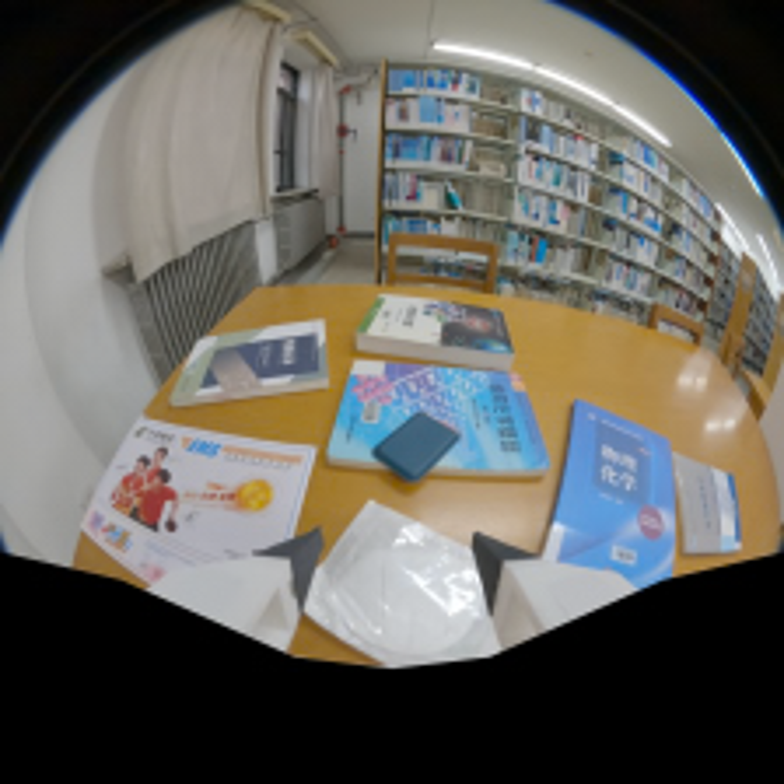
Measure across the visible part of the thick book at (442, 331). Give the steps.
True span ~ 24.9 cm
Edges: (367, 321), (509, 341)
Span in the image = sqrt((509 - 367)**2 + (341 - 321)**2) = 143 px
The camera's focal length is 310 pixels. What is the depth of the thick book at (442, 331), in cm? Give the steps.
Depth = focal length * true span / span in the image = 310 * 24.9 / 143 = 54.0 cm
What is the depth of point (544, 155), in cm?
147.7
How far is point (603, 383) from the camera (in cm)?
47.3
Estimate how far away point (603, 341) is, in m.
0.599
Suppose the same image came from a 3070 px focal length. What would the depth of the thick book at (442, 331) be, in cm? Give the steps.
Depth = focal length * true span / span in the image = 3070 * 24.9 / 143 = 534.6 cm
